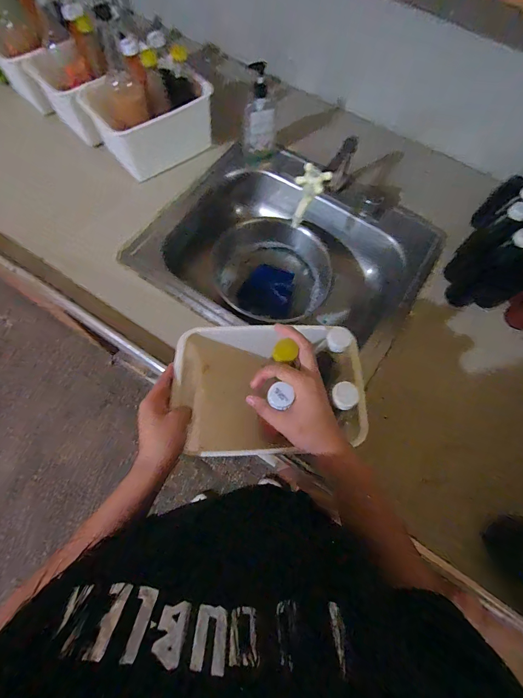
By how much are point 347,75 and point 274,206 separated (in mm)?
522

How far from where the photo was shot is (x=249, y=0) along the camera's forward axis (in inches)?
35.00

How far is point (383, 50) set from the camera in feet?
3.075

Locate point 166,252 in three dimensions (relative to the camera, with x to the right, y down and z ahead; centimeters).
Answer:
(-23.4, -23.9, 79.7)

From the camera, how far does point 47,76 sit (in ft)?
2.404

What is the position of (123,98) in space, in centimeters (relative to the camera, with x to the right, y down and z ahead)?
(-31.0, -56.2, 72.5)

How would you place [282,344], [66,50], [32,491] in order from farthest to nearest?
[66,50], [32,491], [282,344]

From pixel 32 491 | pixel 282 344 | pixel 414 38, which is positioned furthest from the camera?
pixel 414 38

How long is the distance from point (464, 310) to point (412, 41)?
2.634 feet

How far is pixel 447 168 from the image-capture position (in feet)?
2.656

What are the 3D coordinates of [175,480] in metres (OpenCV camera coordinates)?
(-0.110, 0.168, 0.412)

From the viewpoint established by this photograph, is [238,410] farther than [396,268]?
No

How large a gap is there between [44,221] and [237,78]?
75.3 centimetres

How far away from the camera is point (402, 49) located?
3.055 ft

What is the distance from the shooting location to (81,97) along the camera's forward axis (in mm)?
707

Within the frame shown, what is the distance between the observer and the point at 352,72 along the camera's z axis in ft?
3.265

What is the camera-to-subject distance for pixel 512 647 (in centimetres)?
51.2

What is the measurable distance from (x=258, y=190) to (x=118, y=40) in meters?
0.404

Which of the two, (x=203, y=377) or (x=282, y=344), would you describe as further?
(x=203, y=377)

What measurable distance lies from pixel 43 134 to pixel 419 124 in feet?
3.512

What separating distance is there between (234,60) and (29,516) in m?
1.306

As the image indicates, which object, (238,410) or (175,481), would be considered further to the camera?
(238,410)

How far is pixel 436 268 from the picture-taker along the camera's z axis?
2.504 ft
